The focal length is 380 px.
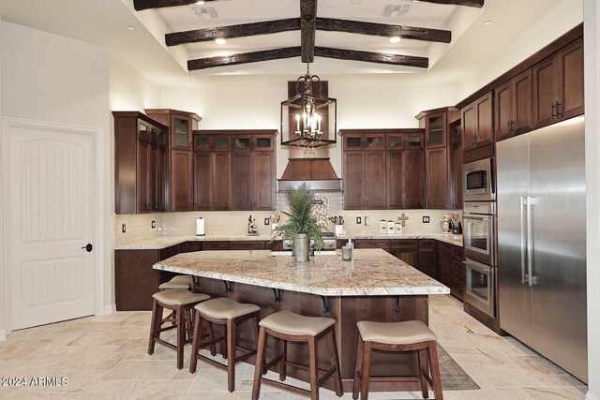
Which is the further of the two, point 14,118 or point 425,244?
point 425,244

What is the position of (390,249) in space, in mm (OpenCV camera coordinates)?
(1484, 815, 6168)

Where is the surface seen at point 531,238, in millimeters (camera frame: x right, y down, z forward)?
(2105, 350, 3426)

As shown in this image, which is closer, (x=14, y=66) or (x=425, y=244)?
(x=14, y=66)

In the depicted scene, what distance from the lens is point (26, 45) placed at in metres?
4.32

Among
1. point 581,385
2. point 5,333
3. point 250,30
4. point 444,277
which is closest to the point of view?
point 581,385

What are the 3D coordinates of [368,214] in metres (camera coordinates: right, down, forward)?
(1.26, 0.26, 6.87)

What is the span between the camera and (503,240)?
387cm

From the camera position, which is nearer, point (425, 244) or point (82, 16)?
point (82, 16)

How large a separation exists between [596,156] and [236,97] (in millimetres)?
5620

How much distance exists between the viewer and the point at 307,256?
3430mm

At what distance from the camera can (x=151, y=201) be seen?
554 centimetres

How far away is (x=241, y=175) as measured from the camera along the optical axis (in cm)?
655

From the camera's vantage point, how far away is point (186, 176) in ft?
20.9

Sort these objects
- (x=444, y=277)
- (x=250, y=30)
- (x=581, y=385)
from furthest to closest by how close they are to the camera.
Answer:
(x=444, y=277), (x=250, y=30), (x=581, y=385)

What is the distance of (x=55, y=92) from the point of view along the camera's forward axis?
4.54 meters

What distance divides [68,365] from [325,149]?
481cm

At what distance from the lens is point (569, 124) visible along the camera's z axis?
298 cm

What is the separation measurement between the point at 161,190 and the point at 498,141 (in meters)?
4.78

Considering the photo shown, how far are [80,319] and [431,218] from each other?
567 centimetres

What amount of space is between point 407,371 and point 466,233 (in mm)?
2486

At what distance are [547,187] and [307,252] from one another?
7.02 feet

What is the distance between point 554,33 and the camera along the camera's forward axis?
4.08 m
